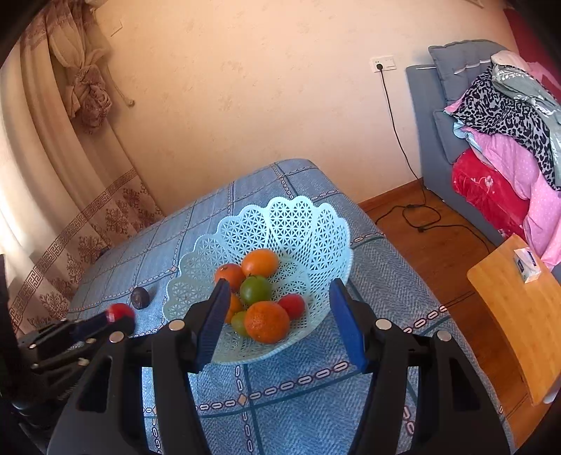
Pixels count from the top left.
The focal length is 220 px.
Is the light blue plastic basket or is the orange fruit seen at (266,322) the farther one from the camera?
The light blue plastic basket.
